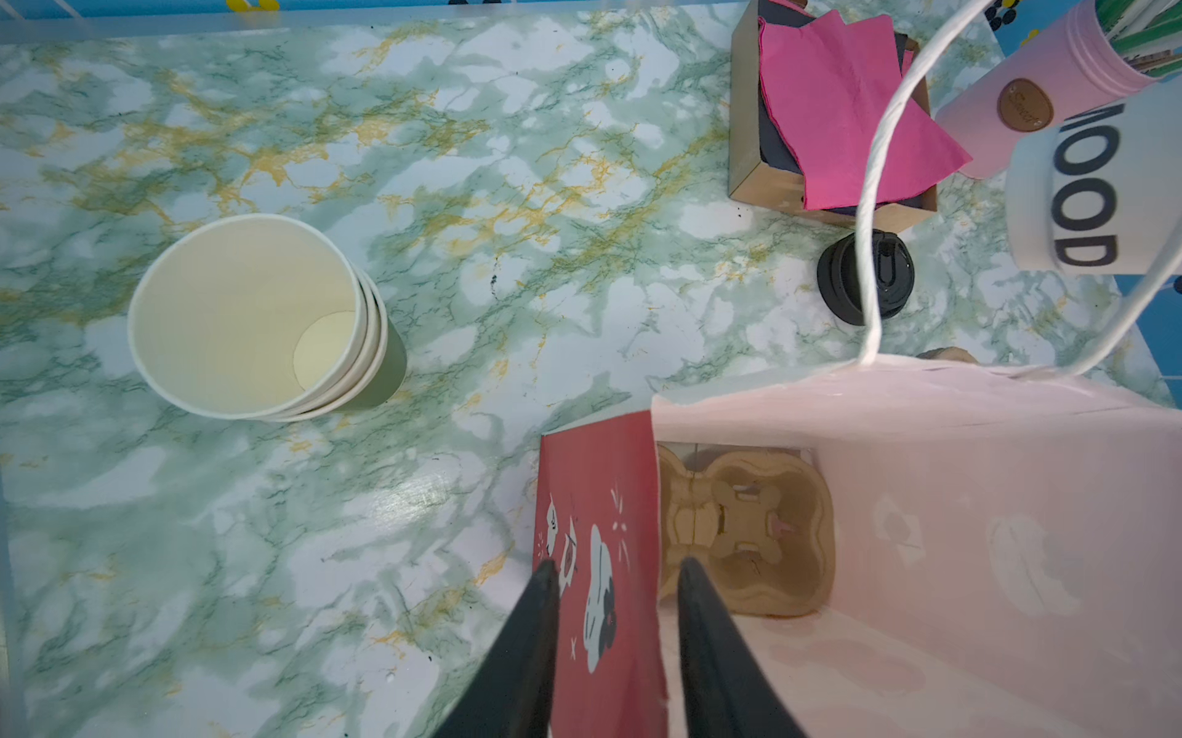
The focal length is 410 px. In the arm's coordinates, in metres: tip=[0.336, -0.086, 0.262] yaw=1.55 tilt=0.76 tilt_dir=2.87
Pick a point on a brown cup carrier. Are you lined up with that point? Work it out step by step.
Brown cup carrier: pixel (748, 511)
Spot straight below the gripper: (591, 556)
Offset right in the image ≈ 0.166 m
Offset up in the image ≈ -0.014 m (as if seen from straight overhead; perspective puts the point's pixel above the landing spot)
Image right, in the arm's axes = (cos(yaw), sin(yaw)) = (cos(1.55), sin(1.55)) = (0.021, 1.000)
Image up, in the arm's axes = (-sin(yaw), cos(yaw)) = (-1.000, 0.021)
Move = offset right × image right + offset up × image up = 0.166 × (0.021, 1.000) + (-0.014) × (-1.000, 0.021) = (0.017, 0.166) m
Goal = tip + move = (0.336, -0.086) + (0.017, 0.166) = (0.353, 0.080) m
Length of the move = √(0.017² + 0.166²) = 0.167 m
Lined up (within 0.02 m)? 0.167 ≥ 0.02, so no
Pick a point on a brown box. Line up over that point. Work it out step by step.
Brown box: pixel (761, 186)
Spot straight below the gripper: (591, 556)
Offset right in the image ≈ 0.200 m
Offset up in the image ≈ 0.267 m
Image right, in the arm's axes = (cos(yaw), sin(yaw)) = (cos(1.55), sin(1.55)) = (0.021, 1.000)
Image up, in the arm's axes = (-sin(yaw), cos(yaw)) = (-1.000, 0.021)
Move = offset right × image right + offset up × image up = 0.200 × (0.021, 1.000) + 0.267 × (-1.000, 0.021) = (-0.263, 0.206) m
Goal = tip + move = (0.336, -0.086) + (-0.263, 0.206) = (0.073, 0.120) m
Length of the move = √((-0.263)² + 0.206²) = 0.334 m
Lined up before the move (within 0.02 m)? 0.334 ≥ 0.02, so no
